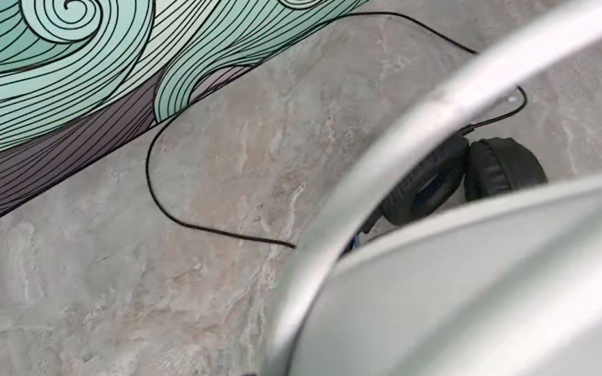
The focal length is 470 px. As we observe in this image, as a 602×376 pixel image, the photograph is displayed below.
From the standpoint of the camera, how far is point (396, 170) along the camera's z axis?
69 millimetres

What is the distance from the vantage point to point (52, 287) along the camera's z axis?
1.798 ft

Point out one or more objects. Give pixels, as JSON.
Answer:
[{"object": "black headphones", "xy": [491, 171]}, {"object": "thin black cable", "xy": [185, 223]}]

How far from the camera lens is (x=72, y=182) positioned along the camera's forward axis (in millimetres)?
616

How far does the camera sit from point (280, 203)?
1.806 feet

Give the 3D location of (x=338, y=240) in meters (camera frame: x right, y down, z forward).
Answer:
(0.005, 0.007, 0.074)

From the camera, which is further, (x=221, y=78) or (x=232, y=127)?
(x=221, y=78)

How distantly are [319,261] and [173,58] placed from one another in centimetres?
59.3

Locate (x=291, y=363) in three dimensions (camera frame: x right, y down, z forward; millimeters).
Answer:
(-2, 26, 80)

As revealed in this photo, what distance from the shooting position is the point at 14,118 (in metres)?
0.56

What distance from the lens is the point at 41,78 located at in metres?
0.54

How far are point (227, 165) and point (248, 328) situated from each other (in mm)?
192

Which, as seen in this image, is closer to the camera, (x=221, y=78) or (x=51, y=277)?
(x=51, y=277)

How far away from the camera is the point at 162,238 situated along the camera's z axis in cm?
55.3

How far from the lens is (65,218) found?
59.1 centimetres

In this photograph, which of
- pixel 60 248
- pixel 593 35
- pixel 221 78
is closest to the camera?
pixel 593 35

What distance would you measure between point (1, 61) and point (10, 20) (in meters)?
0.05

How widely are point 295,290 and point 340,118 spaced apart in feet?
1.73
